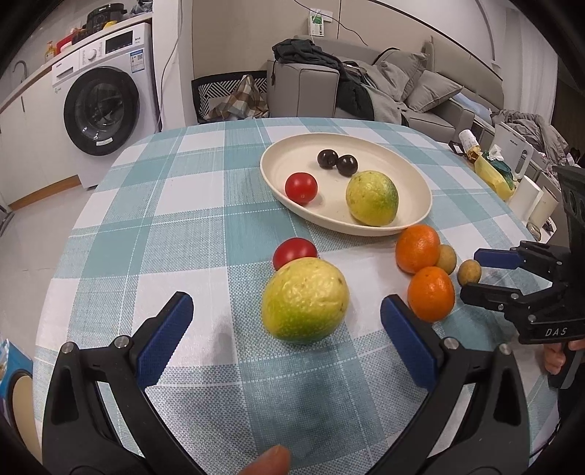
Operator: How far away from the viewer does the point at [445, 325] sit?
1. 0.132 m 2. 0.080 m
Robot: 1.
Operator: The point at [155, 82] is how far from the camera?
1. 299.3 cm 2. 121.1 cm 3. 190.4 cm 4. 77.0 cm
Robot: 4.
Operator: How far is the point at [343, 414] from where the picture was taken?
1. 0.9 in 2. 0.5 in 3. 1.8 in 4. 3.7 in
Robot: 4.
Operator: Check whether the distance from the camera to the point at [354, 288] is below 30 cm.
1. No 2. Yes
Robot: 2.
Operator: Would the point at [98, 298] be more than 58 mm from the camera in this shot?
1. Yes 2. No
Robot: 1.
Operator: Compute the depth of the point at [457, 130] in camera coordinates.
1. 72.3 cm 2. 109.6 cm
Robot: 2.
